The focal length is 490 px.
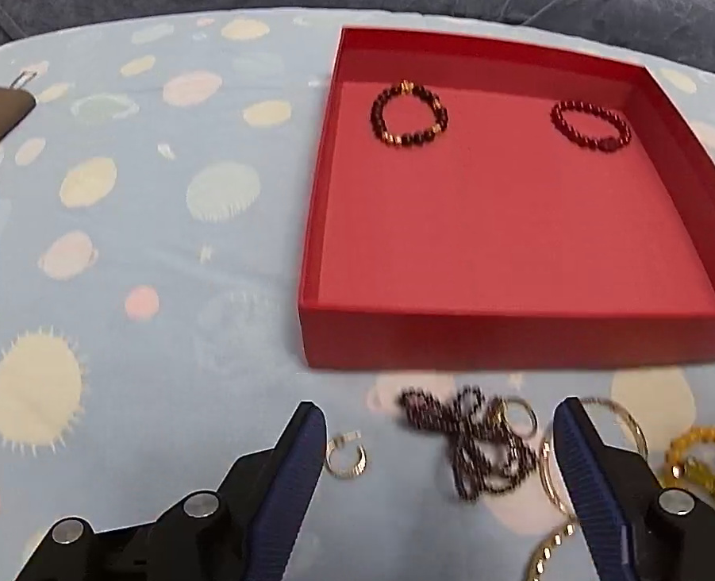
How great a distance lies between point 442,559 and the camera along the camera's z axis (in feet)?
0.559

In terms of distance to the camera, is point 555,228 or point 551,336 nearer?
point 551,336

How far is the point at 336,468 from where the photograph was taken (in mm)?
194

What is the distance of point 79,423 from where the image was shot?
0.199 m

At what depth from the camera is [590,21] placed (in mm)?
758

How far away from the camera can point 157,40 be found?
1.331 feet

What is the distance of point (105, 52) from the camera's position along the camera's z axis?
0.399m

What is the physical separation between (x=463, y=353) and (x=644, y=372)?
105 mm

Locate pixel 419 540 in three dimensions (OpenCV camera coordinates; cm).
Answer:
(2.1, 10.0, 17.5)

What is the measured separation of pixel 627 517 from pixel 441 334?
0.122 metres

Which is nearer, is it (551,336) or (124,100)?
(551,336)

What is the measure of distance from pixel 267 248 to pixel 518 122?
0.674ft

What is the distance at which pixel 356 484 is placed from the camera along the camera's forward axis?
0.190 meters

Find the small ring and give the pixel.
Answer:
[346,457]

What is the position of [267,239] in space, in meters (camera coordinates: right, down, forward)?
(-0.049, -0.027, 0.262)

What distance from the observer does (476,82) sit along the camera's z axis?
1.119 ft

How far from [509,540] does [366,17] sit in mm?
455

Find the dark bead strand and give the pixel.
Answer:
(467,448)

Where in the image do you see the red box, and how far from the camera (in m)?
(515, 332), 0.185 m
